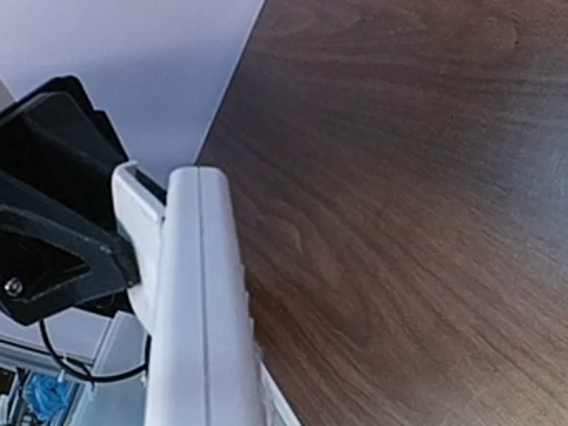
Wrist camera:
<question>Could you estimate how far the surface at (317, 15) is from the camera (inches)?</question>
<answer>It's roughly 20.7 inches from the lens.</answer>
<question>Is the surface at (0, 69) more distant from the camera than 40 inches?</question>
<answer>No.</answer>
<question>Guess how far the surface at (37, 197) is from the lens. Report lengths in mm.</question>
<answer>Somewhere near 157 millimeters.</answer>
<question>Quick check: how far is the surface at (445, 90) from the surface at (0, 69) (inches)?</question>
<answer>Estimated: 21.1 inches.</answer>
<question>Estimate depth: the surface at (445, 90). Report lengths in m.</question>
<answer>About 0.339 meters from the camera.</answer>
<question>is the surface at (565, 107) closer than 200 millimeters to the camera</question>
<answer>No.</answer>
